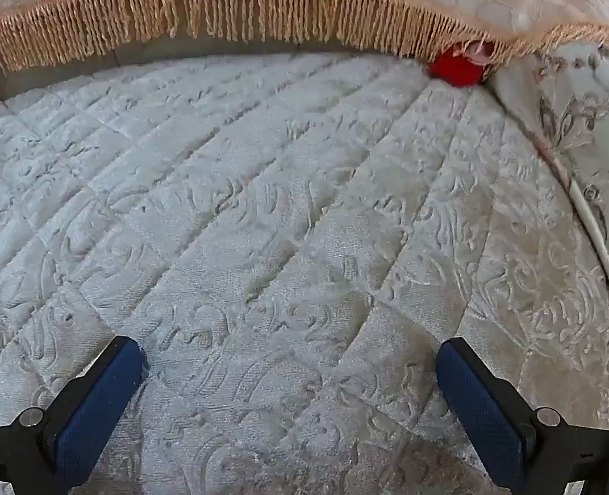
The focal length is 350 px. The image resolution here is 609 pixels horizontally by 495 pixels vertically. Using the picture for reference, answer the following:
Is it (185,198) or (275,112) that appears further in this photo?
(275,112)

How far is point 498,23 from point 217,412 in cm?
33.8

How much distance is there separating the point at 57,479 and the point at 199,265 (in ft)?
0.29

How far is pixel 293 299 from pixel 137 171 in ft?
0.31

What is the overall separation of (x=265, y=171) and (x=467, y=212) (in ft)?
0.31

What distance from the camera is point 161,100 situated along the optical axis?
18.2 centimetres

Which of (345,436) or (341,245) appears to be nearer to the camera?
(345,436)

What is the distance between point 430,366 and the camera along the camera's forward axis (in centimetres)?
10.8

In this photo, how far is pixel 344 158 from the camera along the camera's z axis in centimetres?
16.0

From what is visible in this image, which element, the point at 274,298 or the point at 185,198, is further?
the point at 185,198

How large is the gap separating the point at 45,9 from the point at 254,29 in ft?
0.48

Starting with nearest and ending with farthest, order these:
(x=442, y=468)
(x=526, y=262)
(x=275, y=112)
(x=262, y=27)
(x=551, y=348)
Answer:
(x=442, y=468)
(x=551, y=348)
(x=526, y=262)
(x=275, y=112)
(x=262, y=27)

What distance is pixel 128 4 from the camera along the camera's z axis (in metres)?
0.16

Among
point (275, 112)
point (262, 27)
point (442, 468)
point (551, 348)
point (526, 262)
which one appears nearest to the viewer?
point (442, 468)

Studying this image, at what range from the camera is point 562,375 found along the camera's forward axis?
0.11 metres

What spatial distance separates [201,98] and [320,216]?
0.355ft

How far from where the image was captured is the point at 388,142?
17.1 cm

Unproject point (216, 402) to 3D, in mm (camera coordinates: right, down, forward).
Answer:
(-26, 48, 98)

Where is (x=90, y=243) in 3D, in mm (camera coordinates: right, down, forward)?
(-88, -1, 125)

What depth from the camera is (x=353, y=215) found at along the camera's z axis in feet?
0.46

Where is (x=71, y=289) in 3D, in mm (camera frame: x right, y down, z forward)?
(-90, 17, 114)

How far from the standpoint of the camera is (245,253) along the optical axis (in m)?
0.13

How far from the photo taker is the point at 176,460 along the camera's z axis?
0.09m
